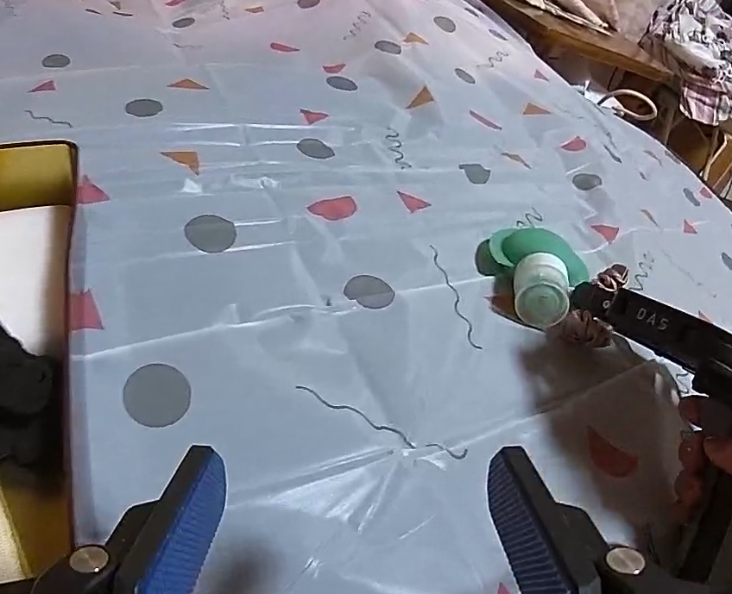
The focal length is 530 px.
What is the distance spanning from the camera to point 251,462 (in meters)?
0.211

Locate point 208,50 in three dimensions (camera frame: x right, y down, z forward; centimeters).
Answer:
(-17.9, -28.4, 54.3)

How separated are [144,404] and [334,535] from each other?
0.099 metres

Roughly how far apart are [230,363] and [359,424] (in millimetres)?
67

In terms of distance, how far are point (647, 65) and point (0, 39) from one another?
4.317ft

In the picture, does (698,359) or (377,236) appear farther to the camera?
(377,236)

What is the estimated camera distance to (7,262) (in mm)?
212

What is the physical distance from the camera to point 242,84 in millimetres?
445

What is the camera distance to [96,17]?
49.9cm

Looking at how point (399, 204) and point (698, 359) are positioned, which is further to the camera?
point (399, 204)

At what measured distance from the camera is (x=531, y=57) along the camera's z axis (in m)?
0.684

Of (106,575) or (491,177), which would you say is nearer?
(106,575)

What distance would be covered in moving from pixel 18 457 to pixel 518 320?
287 mm

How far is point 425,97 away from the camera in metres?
0.501

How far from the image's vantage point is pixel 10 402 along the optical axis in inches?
5.88

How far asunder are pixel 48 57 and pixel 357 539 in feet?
1.757

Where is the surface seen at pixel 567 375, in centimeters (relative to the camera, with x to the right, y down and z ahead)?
(12.3, 4.7, 30.4)

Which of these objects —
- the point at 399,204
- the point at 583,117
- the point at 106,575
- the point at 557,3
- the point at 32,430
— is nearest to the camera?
the point at 106,575

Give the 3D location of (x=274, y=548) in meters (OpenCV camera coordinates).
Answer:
(-0.035, 0.098, 0.188)

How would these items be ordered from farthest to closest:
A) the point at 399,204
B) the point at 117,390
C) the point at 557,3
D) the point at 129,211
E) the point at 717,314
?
1. the point at 557,3
2. the point at 717,314
3. the point at 399,204
4. the point at 129,211
5. the point at 117,390

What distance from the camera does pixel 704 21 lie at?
1.361 meters

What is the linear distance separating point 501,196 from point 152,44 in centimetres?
41.7

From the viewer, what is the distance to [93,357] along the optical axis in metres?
0.221
